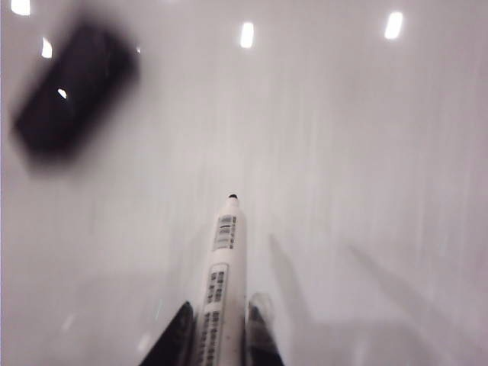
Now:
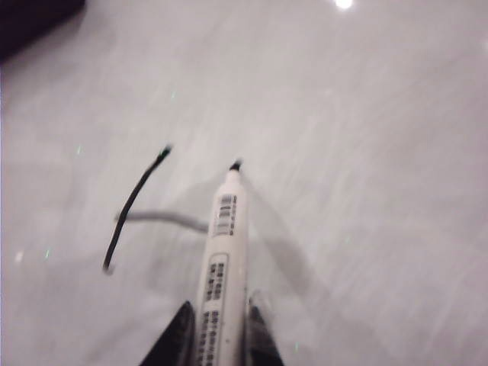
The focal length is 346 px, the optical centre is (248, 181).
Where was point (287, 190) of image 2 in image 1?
[283, 149]
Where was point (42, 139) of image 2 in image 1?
[131, 160]
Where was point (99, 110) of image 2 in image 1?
[160, 132]
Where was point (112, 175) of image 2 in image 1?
[174, 172]
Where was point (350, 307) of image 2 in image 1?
[352, 226]
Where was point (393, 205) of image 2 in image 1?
[358, 139]
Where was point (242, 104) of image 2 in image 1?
[241, 101]
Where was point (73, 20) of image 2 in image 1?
[137, 83]
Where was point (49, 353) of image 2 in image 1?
[155, 314]
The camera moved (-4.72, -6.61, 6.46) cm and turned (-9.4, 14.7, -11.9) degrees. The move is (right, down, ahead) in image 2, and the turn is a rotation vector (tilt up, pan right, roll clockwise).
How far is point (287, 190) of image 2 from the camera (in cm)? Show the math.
In image 1: (283, 149)
Lens distortion: small
Corrected for the turn = (283, 149) rotated by (9.4, -14.7, 11.9) degrees = (206, 89)
Parallax in y = 89 - 190 = -101 px
Pixels from centre = 89 - 181 = -92 px
Depth = (focal length · move down - pixels from centre · move ahead) / parallax = (346 · (-6.61) - (-92) · 6.46) / (-101) = (-2287.06 - (-594.32)) / (-101) = -1692.74 / (-101) = 16.8 cm
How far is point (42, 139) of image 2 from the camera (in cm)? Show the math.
In image 1: (131, 160)
Lens distortion: small
Corrected for the turn = (131, 160) rotated by (9.4, -14.7, 11.9) degrees = (29, 57)
Parallax in y = 57 - 139 = -82 px
Pixels from centre = 57 - 181 = -124 px
Depth = (focal length · move down - pixels from centre · move ahead) / parallax = (346 · (-6.61) - (-124) · 6.46) / (-82) = (-2287.06 - (-801.04)) / (-82) = -1486.02 / (-82) = 18.1 cm
